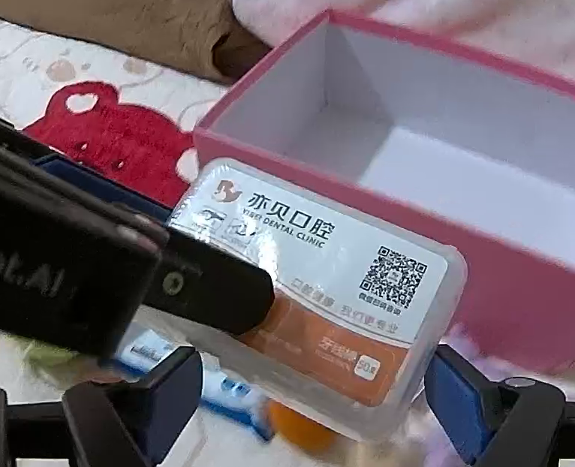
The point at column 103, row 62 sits 23.2 inches from the camera.
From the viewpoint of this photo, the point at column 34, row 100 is 21.5 inches away.
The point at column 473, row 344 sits 13.5 inches from the camera.
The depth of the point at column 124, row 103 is 21.2 inches.
